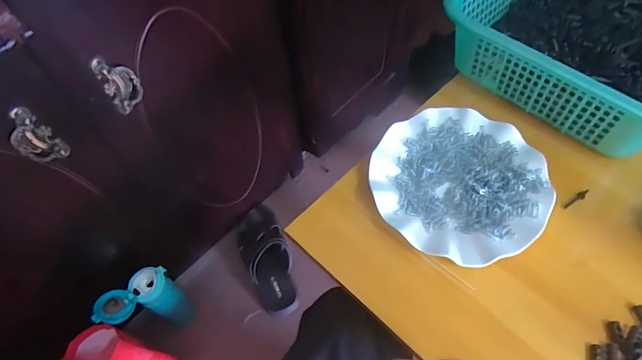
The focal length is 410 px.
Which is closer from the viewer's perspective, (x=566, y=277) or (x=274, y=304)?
(x=566, y=277)

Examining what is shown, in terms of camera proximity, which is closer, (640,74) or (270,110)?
(640,74)

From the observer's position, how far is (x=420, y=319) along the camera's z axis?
1.269ft

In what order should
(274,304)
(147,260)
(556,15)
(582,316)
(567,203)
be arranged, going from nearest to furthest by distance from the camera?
(582,316) → (567,203) → (556,15) → (147,260) → (274,304)

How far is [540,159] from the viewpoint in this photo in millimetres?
440

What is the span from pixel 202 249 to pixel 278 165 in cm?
25.1

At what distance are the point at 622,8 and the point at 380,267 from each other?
498 mm

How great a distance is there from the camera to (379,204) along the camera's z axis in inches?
16.74

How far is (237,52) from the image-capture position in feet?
2.135

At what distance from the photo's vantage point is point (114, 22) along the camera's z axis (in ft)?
1.547

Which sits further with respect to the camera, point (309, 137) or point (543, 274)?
point (309, 137)

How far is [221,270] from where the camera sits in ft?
3.213

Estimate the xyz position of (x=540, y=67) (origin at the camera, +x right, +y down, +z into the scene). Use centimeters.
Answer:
(23.5, -12.0, 43.7)

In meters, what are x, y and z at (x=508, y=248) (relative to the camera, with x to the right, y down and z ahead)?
(0.180, 0.066, 0.392)

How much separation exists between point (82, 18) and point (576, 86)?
0.524 meters

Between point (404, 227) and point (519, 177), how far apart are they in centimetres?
13.8

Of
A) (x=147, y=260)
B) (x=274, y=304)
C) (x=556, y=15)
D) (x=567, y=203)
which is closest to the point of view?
(x=567, y=203)

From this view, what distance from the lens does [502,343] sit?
373mm

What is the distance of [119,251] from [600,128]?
2.421 ft

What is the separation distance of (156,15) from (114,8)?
0.179 ft

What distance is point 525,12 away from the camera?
57.4cm

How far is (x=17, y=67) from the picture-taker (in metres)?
0.439

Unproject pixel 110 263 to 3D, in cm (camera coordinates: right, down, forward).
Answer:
(-37.0, 14.7, 71.8)
